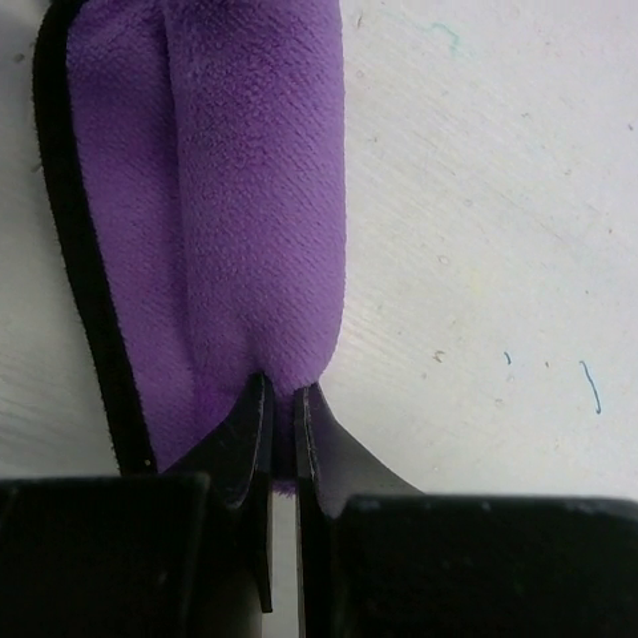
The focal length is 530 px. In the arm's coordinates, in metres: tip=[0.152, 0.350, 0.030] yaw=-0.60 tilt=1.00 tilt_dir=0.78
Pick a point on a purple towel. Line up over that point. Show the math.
Purple towel: at (206, 100)
Going straight down, the gripper lands at: (265, 388)
Offset right in the picture ≈ -0.025 m
Offset up in the picture ≈ 0.076 m
Picture right, in the arm's axes = (cos(yaw), sin(yaw)) = (cos(-0.60), sin(-0.60)) = (0.825, -0.565)
Picture up, in the arm's axes = (-sin(yaw), cos(yaw)) = (0.565, 0.825)
Move = offset right × picture right + offset up × picture up = -0.025 × (0.825, -0.565) + 0.076 × (0.565, 0.825) = (0.022, 0.077) m
Target = tip + move = (0.152, 0.350) + (0.022, 0.077) = (0.174, 0.427) m
Distance to move = √(0.022² + 0.077²) = 0.080 m
Lined up already (within 0.02 m)? 0.080 ≥ 0.02, so no
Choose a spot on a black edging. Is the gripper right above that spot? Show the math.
Black edging: at (53, 106)
Going straight down, the gripper lands at: (265, 388)
Offset right in the picture ≈ -0.067 m
Offset up in the picture ≈ 0.082 m
Picture right, in the arm's axes = (cos(yaw), sin(yaw)) = (cos(-0.60), sin(-0.60)) = (0.825, -0.565)
Picture up, in the arm's axes = (-sin(yaw), cos(yaw)) = (0.565, 0.825)
Move = offset right × picture right + offset up × picture up = -0.067 × (0.825, -0.565) + 0.082 × (0.565, 0.825) = (-0.009, 0.106) m
Target = tip + move = (0.152, 0.350) + (-0.009, 0.106) = (0.143, 0.456) m
Distance to move = √((-0.009)² + 0.106²) = 0.106 m
Lined up (within 0.02 m)? 0.106 ≥ 0.02, so no
